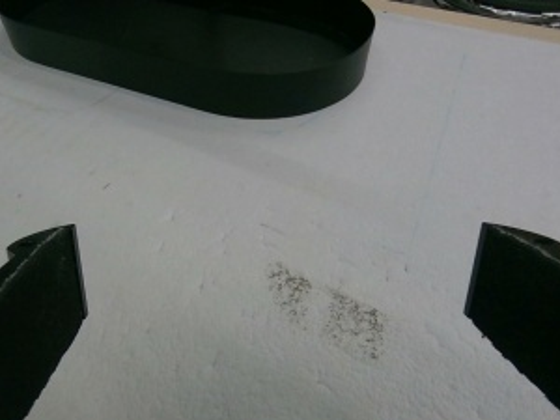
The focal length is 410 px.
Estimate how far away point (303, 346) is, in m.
0.150
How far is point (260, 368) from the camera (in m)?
0.145
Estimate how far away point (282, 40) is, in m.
0.311
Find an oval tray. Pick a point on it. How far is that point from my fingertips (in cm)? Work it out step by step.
Where the fingertips would meet: pixel (263, 247), depth ≈ 11.2 cm
Oval tray: pixel (210, 56), depth ≈ 29.6 cm
Forward = object depth − fingertip depth = 29.6 − 11.2 = 18.4 cm
Right of the fingertips ≈ -2.4 cm
Down from the fingertips ≈ -12.8 cm
Straight-line distance = √(forward² + right² + down²) = √(18.4² + (-2.4)² + (-12.8)²) = 22.5 cm
